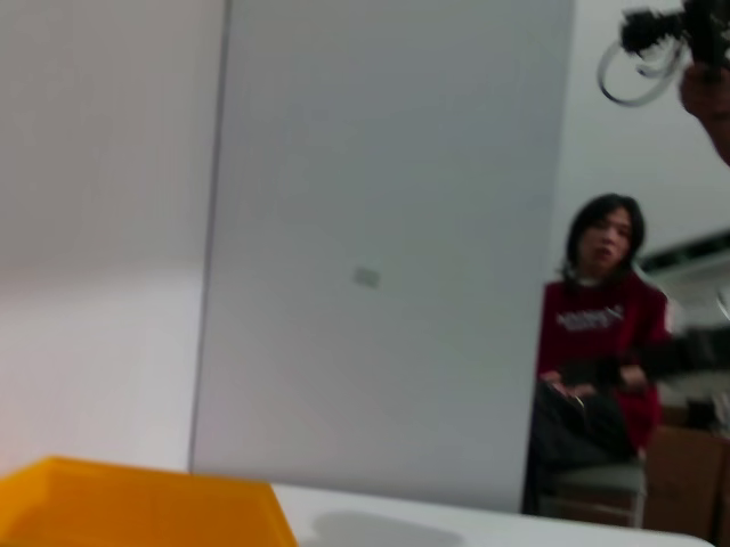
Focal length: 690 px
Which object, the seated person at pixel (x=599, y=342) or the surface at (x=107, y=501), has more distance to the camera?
I think the seated person at pixel (x=599, y=342).
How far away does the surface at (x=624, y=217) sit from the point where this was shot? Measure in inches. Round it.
Maybe 78 in.
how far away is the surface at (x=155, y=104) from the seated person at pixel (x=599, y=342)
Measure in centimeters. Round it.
Somewhere around 171 cm.
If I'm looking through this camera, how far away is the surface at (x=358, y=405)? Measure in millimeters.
Maybe 813 mm.
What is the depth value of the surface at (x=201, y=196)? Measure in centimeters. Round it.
Around 80 cm.
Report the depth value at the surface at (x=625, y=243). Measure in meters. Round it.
Close to 1.98 m.
